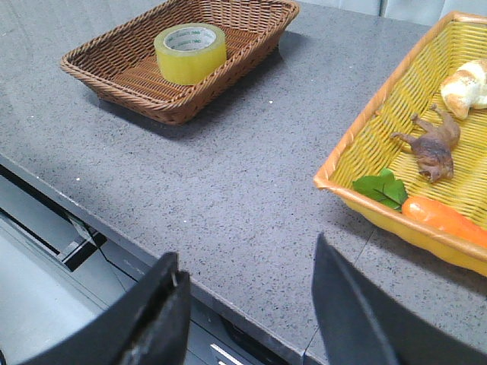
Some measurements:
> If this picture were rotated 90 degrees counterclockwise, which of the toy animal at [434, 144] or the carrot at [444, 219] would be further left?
the toy animal
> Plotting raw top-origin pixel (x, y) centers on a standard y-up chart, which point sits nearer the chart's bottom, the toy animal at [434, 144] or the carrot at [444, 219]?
the toy animal
